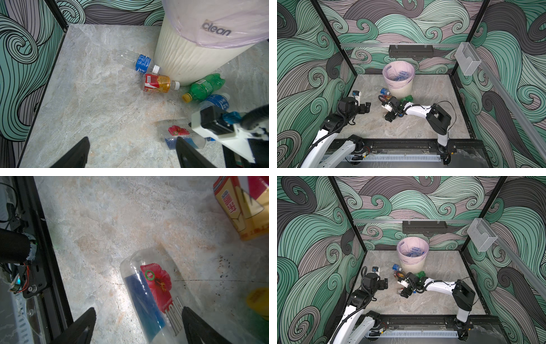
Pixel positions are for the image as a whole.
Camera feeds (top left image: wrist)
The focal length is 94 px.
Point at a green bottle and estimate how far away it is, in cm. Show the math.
Position in the image: (203, 88)
Opposite edges: (185, 100), (220, 76)
Size in the image = sqrt((220 - 185)^2 + (100 - 76)^2) = 42 px
Physical size ≈ 15.7 cm
Distance from the camera = focal length * physical size / size in the image = 94 * 15.7 / 42 = 35.1 cm
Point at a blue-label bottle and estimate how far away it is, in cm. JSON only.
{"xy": [143, 64], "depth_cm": 35.4}
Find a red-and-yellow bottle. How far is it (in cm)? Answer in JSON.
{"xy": [157, 84], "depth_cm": 32.5}
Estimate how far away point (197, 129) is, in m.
0.152
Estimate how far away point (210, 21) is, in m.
0.174
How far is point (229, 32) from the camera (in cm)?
17.4
